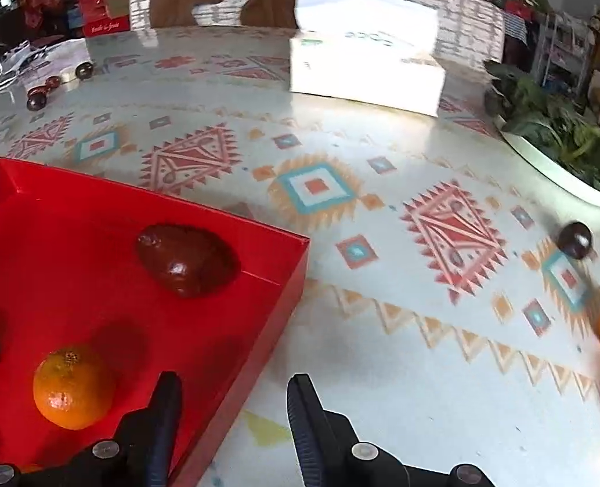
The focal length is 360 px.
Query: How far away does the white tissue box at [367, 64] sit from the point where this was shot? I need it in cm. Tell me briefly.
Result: The depth is 28.5 centimeters.
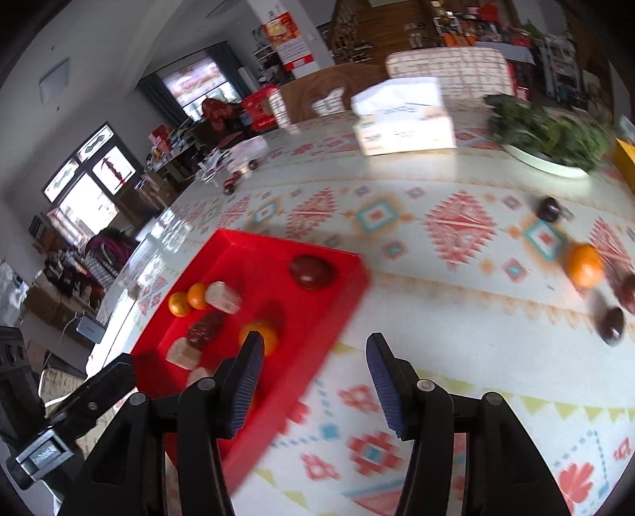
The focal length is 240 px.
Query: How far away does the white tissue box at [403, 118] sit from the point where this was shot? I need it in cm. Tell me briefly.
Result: The depth is 26.9 centimeters.
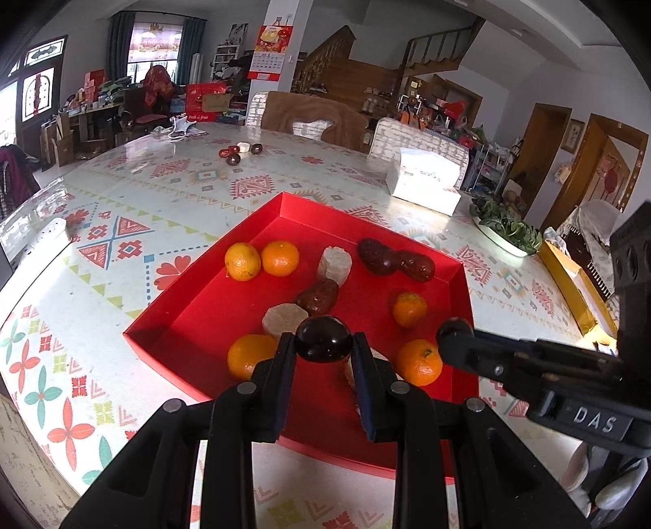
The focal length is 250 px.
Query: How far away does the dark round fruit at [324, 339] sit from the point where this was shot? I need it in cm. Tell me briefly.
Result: The depth is 11.0 centimeters.
